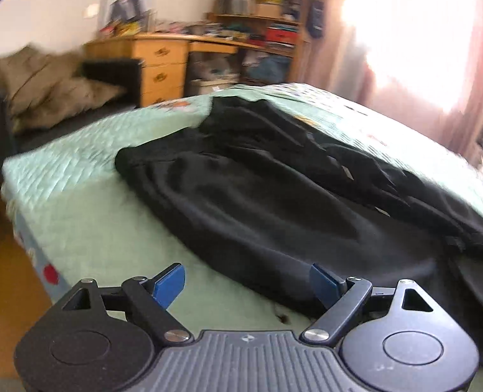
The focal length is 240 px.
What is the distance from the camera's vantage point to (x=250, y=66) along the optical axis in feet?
6.825

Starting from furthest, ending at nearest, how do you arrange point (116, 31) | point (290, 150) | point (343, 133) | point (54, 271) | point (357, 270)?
point (116, 31)
point (343, 133)
point (290, 150)
point (357, 270)
point (54, 271)

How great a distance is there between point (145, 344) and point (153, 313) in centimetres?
1.7

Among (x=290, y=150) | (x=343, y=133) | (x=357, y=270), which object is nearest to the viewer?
(x=357, y=270)

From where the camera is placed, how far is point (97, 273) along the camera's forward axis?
16.5 cm

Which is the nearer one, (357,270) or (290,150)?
(357,270)

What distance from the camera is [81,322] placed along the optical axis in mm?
57

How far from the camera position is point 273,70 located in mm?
2047

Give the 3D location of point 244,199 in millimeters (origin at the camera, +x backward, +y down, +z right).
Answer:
(-256, 4, 3)

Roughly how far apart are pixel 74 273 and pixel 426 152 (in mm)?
1243

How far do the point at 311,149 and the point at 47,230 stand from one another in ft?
1.240

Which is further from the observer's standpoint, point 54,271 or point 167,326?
point 54,271

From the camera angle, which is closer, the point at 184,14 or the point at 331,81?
the point at 184,14

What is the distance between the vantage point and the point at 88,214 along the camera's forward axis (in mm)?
213

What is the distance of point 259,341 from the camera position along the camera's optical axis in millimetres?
56

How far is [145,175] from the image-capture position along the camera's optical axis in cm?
24.5

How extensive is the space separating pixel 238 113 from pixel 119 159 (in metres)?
0.234

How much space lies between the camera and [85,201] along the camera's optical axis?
0.744 ft

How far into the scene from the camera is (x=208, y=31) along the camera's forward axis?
1.758 m

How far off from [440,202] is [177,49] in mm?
1465

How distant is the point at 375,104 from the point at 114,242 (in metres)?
2.523

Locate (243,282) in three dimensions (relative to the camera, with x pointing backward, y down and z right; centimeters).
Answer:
(-18.6, 7.0, 0.1)

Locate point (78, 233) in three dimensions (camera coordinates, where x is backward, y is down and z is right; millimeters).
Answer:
(-191, 34, -159)
